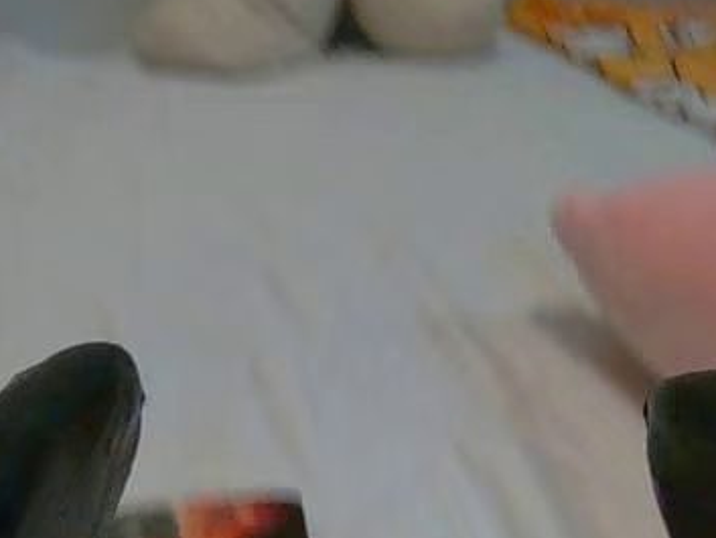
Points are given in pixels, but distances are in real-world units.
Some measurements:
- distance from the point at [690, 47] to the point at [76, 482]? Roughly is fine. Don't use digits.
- one hundred eighteen centimetres
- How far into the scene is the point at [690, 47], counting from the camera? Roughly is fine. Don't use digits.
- one hundred twelve centimetres
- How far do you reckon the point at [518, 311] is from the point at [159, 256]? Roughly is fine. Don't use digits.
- twenty-five centimetres
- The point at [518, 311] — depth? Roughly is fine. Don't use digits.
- fifty-two centimetres
